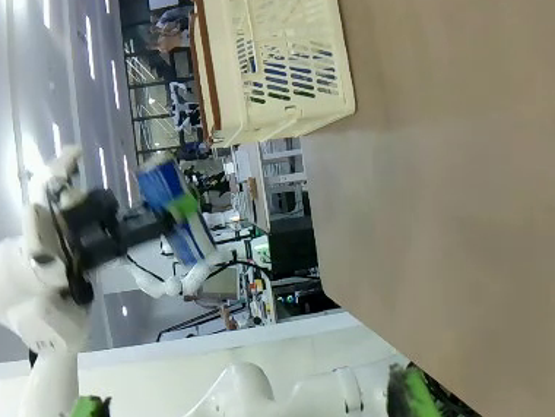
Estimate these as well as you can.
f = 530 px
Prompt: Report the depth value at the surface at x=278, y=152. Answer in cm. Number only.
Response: 365.1

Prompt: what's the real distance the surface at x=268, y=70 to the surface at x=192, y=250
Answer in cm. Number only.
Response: 28.1

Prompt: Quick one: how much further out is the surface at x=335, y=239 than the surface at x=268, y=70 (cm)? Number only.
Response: 25.4

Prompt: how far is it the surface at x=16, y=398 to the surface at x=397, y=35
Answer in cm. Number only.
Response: 188.7

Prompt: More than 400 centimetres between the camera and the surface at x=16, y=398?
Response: no

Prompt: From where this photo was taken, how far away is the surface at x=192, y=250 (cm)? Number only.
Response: 59.8

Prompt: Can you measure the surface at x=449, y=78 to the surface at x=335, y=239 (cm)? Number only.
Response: 53.3

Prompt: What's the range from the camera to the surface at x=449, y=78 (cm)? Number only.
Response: 47.0

